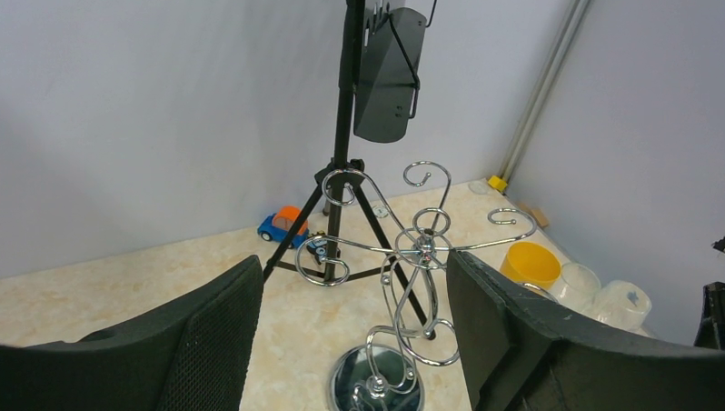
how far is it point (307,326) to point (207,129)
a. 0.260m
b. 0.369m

b. 0.369m

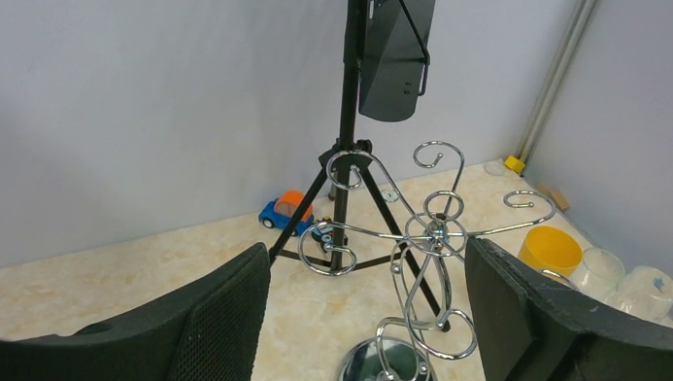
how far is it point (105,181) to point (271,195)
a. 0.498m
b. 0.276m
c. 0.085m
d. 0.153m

b. 0.276m

